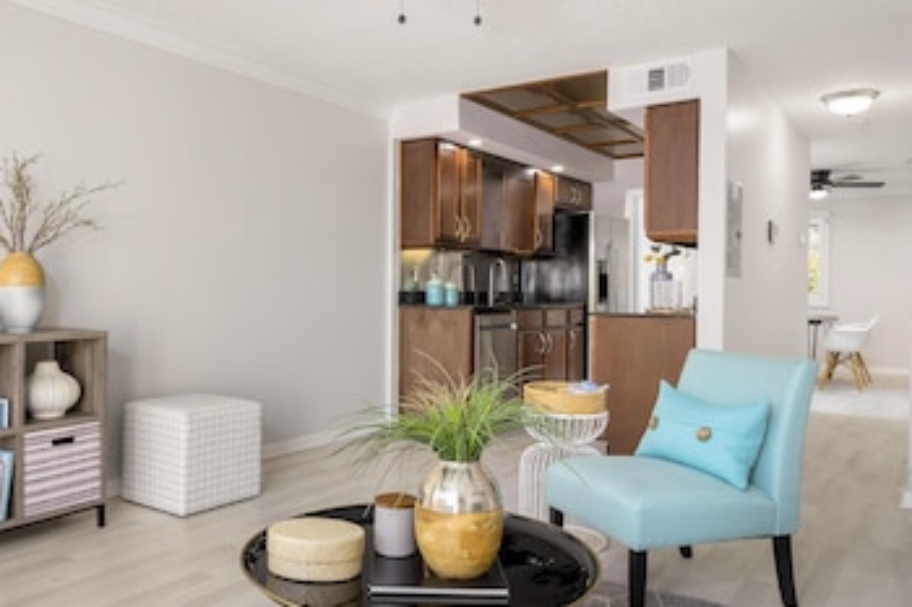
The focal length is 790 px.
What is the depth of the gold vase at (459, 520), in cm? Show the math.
Edge pixels: (459, 461), (459, 580)
Physical size ≈ 25.9 cm
Apparent size = 580 − 461 = 119 px
Depth = focal length × physical size ÷ apparent size = 790 × 25.9 ÷ 119 = 171.9 cm
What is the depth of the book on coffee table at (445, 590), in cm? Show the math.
Edge pixels: (366, 583), (509, 586)
Physical size ≈ 30.5 cm
Apparent size = √((509 − 366)² + (586 − 583)²) = 143 px
Depth = focal length × physical size ÷ apparent size = 790 × 30.5 ÷ 143 = 168.5 cm
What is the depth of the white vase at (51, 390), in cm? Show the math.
Edge pixels: (52, 359), (52, 419)
Physical size ≈ 26.3 cm
Apparent size = 419 − 359 = 60 px
Depth = focal length × physical size ÷ apparent size = 790 × 26.3 ÷ 60 = 346.3 cm
